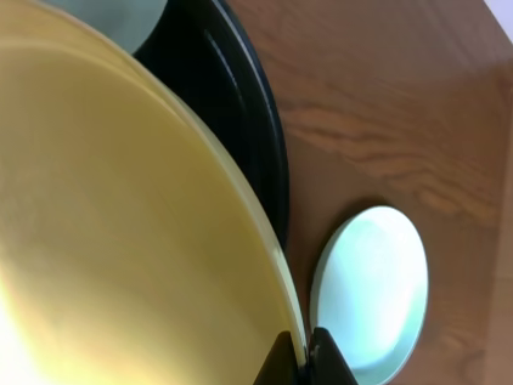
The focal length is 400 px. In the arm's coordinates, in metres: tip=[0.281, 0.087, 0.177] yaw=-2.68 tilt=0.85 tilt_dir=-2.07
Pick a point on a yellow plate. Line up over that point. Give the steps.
Yellow plate: pixel (103, 305)
Where the gripper would land: (235, 339)
Gap right in the picture ~ -0.024 m
Gap up in the picture ~ 0.008 m
Picture right, in the arm's axes = (cos(yaw), sin(yaw)) = (cos(-2.68), sin(-2.68)) = (-0.895, -0.445)
Picture up, in the arm's axes = (-sin(yaw), cos(yaw)) = (0.445, -0.895)
Move = gap right * picture right + gap up * picture up = -0.024 * (-0.895, -0.445) + 0.008 * (0.445, -0.895) = (0.025, 0.004) m
Target = tip + move = (0.281, 0.087) + (0.025, 0.004) = (0.306, 0.091) m
Length of the move = sqrt(0.025**2 + 0.004**2) = 0.025 m
Already lined up (within 0.02 m)? 0.025 >= 0.02, so no
